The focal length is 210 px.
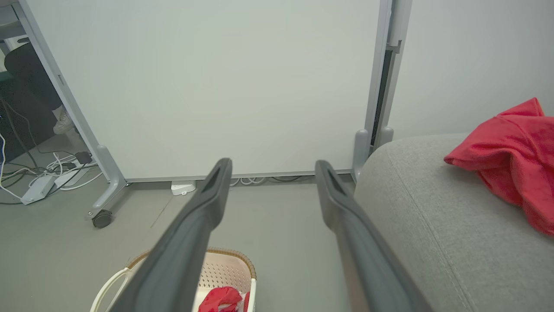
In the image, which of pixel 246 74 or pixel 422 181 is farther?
pixel 246 74

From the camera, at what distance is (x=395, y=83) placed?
0.614 metres

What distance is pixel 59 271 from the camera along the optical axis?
1.995 ft

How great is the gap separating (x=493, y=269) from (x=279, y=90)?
0.577 meters

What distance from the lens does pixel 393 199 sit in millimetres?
335

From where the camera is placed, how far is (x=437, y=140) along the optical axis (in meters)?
0.396

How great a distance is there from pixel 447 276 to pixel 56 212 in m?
1.265

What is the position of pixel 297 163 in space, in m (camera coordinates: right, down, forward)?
(0.083, 0.029, 0.779)

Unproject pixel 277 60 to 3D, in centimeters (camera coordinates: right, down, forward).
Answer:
(0.9, -26.7, 59.1)

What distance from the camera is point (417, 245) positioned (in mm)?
259

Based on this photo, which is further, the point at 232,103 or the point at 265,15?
the point at 232,103

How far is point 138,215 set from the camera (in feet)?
2.576

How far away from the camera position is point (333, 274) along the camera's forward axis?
54.9cm

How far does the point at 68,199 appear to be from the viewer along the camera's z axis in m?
0.901

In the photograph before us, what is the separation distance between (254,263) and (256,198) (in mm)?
264

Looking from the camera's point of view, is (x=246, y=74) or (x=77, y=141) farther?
(x=77, y=141)

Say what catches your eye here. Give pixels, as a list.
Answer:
- plain red garment (515, 151)

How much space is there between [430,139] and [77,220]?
1.177 m
